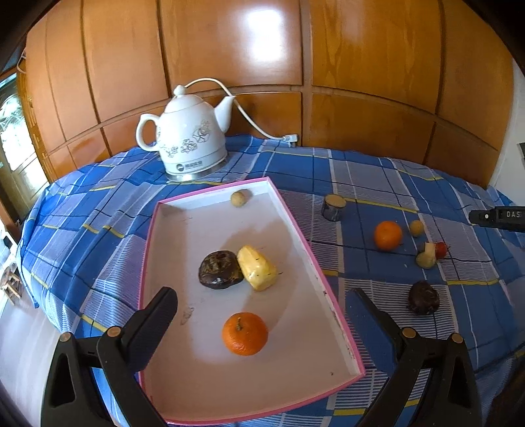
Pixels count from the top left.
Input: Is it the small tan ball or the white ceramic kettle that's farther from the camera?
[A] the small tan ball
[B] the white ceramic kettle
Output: B
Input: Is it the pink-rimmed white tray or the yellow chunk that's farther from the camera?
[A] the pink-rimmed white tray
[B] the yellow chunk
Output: A
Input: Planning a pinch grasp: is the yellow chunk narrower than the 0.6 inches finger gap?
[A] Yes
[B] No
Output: B
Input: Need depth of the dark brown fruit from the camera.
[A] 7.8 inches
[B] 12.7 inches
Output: A
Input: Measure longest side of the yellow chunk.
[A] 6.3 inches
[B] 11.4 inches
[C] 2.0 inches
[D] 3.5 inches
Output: C
